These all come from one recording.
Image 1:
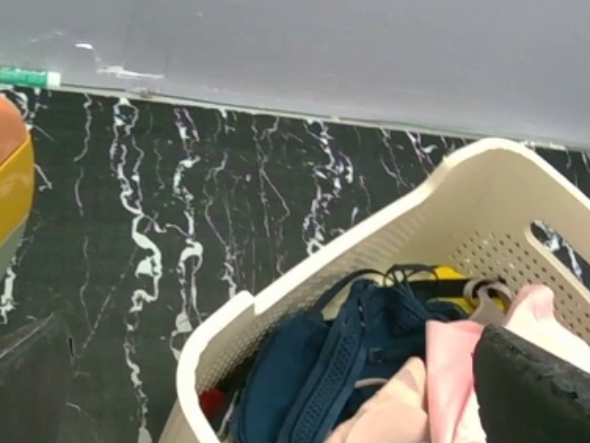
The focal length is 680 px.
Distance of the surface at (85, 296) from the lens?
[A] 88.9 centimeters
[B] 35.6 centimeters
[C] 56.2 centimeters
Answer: [C]
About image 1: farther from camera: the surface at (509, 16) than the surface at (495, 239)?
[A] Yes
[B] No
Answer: [A]
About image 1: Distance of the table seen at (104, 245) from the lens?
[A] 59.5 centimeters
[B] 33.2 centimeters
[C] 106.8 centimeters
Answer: [A]
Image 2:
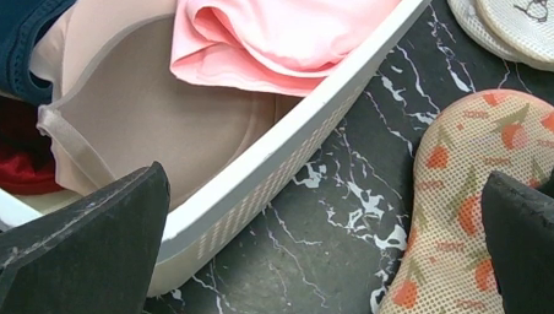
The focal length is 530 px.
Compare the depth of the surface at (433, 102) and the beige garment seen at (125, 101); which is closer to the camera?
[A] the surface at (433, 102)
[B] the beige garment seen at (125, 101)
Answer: [B]
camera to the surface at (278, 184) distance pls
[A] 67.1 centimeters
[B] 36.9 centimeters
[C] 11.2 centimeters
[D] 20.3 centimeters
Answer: [B]
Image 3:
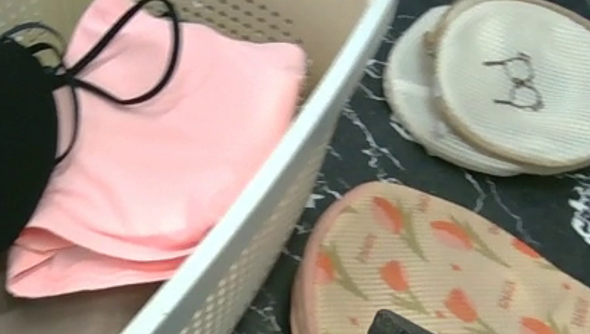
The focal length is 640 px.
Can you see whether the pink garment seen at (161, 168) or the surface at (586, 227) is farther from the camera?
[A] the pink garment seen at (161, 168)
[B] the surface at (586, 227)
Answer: [B]
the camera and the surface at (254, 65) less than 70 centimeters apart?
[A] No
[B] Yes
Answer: [B]
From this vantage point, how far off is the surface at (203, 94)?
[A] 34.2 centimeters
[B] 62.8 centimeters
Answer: [A]
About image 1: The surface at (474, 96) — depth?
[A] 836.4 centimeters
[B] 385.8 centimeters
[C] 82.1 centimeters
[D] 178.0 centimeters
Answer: [C]
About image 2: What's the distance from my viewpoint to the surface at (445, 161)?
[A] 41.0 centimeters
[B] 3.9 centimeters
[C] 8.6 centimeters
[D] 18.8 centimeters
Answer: [A]
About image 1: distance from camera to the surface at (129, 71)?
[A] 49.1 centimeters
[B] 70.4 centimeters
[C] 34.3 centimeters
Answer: [B]
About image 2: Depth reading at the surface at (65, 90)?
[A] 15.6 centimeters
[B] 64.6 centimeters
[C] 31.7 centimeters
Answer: [C]
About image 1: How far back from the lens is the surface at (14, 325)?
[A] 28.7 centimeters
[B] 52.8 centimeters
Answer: [B]
